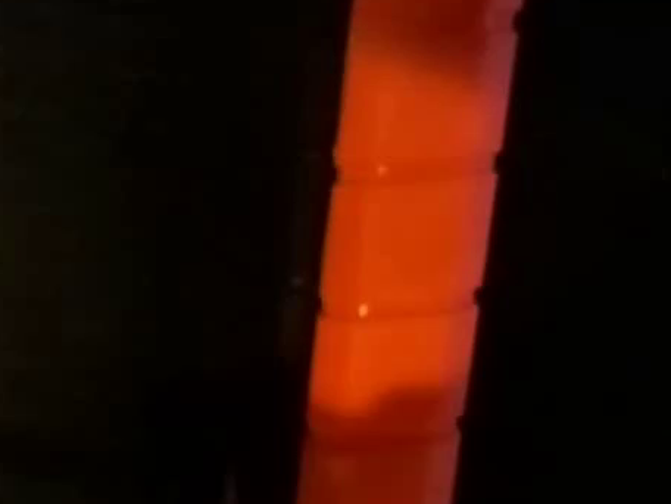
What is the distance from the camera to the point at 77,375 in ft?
0.553

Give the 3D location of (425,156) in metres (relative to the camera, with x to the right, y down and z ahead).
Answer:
(0.012, -0.013, 0.147)

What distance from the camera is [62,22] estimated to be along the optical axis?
0.162 m

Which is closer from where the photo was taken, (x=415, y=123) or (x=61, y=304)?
(x=415, y=123)

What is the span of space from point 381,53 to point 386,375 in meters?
0.044

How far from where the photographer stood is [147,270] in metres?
0.169

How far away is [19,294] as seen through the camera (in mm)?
165

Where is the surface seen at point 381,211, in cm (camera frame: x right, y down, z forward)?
(0.6, -0.5, 14.8)

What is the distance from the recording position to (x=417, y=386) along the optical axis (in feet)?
0.502

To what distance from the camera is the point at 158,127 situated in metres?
0.166

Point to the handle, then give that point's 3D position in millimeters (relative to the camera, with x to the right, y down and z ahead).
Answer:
[396, 258], at (8, 1, 149)

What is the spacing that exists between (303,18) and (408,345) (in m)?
0.054

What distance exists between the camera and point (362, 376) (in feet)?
0.499

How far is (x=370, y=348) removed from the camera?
0.151 m

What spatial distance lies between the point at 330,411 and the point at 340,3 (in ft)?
0.206

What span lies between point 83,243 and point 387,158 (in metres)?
0.051

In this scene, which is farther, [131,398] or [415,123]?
[131,398]
